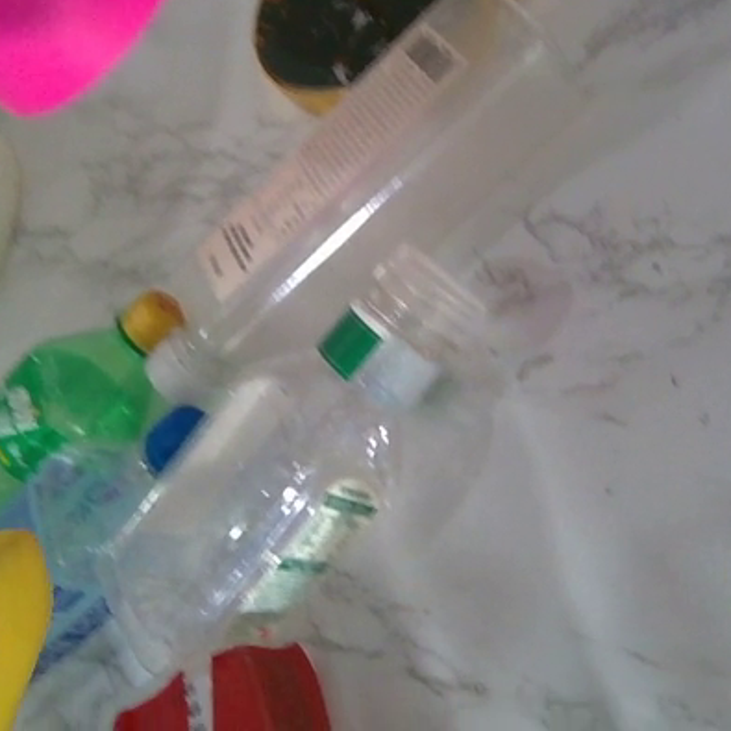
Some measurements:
**Question:** For a narrow frame that holds only half the photo, left or right, which half should go in so the green bottle seen at column 78, row 387 is included?
**Answer:** left

**Question:** Which way should the green bottle seen at column 78, row 387 slide to reach the farther side edge of the photo, left or right?
**Answer:** right

